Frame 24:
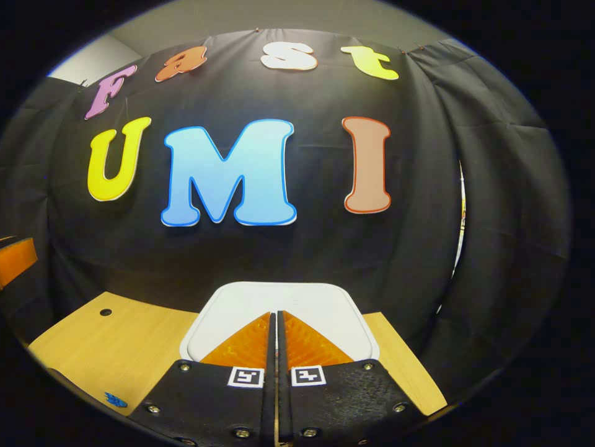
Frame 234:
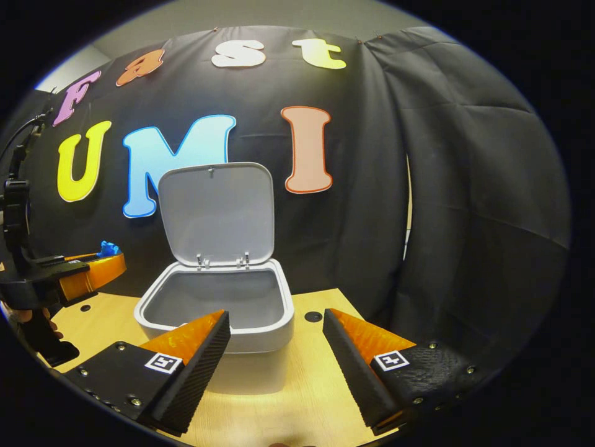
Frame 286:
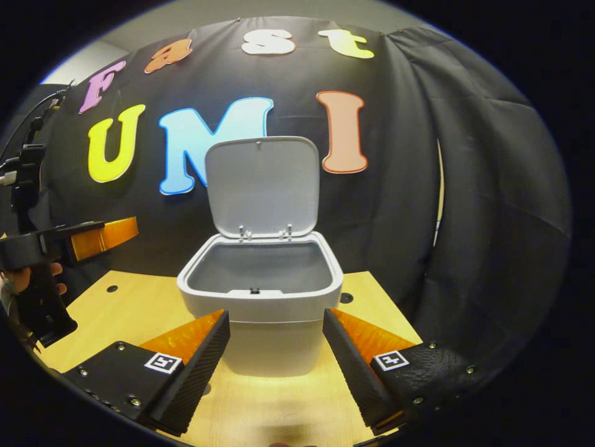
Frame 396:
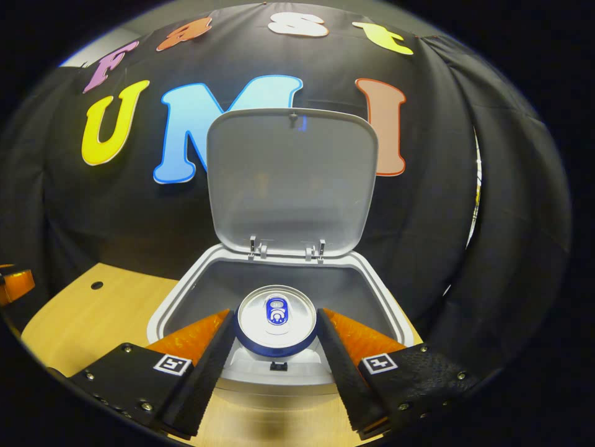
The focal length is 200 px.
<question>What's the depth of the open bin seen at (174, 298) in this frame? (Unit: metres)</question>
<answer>~0.14 m</answer>
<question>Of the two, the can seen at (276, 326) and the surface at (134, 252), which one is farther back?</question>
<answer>The surface at (134, 252)</answer>
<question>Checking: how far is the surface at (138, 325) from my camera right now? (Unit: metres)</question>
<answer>~0.30 m</answer>
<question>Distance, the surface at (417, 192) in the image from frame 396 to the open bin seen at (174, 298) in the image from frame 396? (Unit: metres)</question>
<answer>~0.59 m</answer>
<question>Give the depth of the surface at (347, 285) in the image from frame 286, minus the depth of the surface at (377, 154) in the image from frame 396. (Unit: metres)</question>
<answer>0.43 m</answer>
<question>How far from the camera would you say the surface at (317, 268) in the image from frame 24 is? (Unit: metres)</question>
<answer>~0.52 m</answer>
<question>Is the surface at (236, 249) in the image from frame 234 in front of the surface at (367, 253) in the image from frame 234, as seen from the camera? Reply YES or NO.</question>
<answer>YES</answer>
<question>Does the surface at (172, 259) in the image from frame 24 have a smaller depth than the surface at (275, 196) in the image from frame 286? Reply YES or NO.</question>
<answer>NO</answer>
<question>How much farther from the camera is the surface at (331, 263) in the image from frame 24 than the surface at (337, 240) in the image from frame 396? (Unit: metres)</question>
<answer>0.28 m</answer>
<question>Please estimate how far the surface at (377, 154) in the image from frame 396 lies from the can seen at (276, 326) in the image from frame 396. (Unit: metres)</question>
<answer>~0.21 m</answer>
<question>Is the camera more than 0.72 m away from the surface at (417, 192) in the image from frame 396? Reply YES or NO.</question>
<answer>NO</answer>
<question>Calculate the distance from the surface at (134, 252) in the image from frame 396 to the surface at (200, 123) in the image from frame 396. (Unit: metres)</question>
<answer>~0.48 m</answer>
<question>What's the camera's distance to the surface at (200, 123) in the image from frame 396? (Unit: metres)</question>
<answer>~0.35 m</answer>
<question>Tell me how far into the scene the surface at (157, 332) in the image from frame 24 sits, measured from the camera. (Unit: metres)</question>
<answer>~0.39 m</answer>
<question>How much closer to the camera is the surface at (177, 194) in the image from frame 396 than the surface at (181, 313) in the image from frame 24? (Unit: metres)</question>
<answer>0.11 m</answer>
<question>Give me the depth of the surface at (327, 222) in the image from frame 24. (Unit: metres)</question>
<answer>~0.49 m</answer>
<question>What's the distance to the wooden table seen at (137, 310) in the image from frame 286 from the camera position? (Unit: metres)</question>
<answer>~0.39 m</answer>
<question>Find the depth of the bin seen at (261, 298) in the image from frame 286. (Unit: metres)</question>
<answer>~0.19 m</answer>
